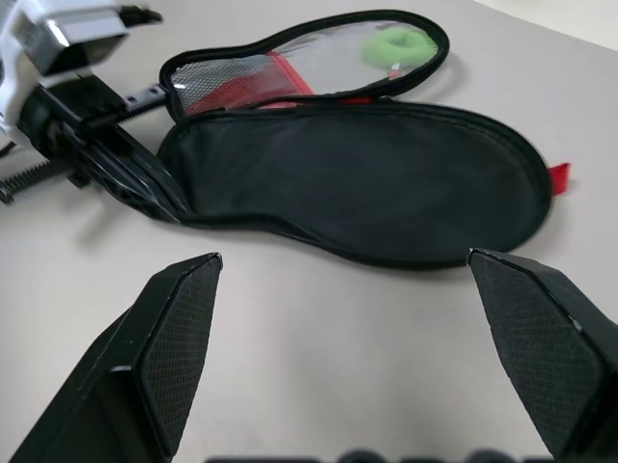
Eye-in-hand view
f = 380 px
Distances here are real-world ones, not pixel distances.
Say how far point (113, 17) is from point (237, 245).
Answer:
14.6 cm.
How much is the distance from point (284, 219) to point (241, 195)?
Answer:
4.0 cm.
I want the one farther from the camera, point (153, 337) or point (284, 219).
Answer:
Point (284, 219).
distance from camera to point (241, 195)?
Answer:
26.0 cm.
